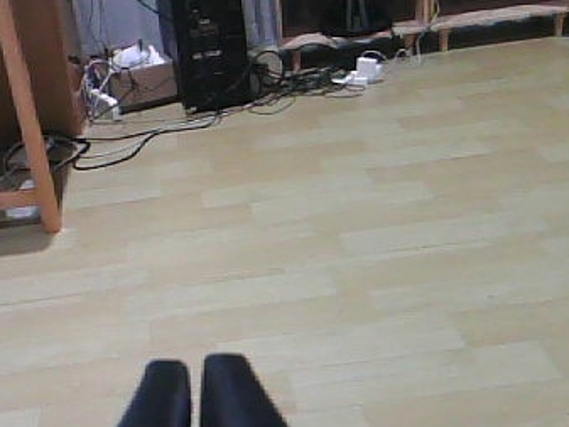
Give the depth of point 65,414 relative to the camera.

155 centimetres

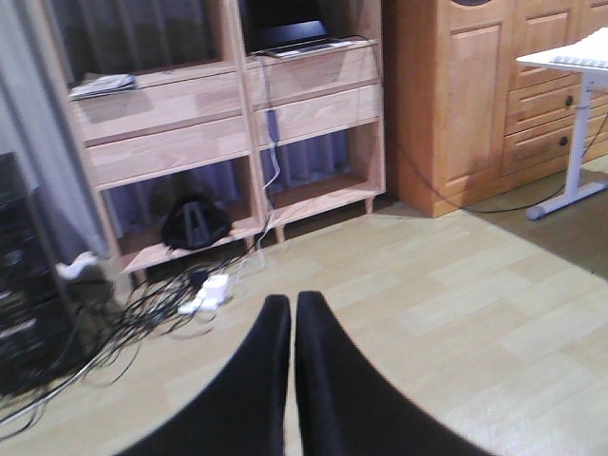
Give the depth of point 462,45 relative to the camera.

169 centimetres

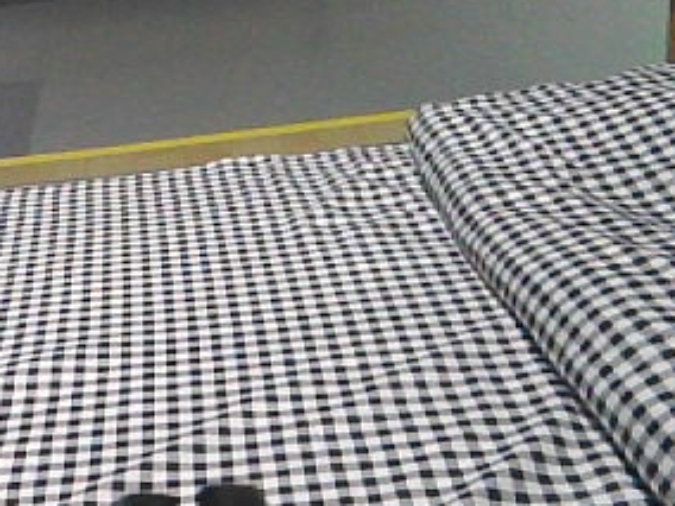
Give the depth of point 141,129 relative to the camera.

320 centimetres

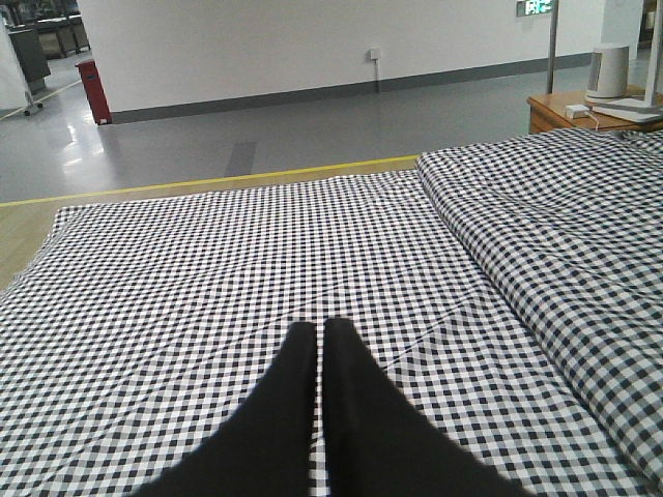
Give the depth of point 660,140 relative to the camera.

131 centimetres

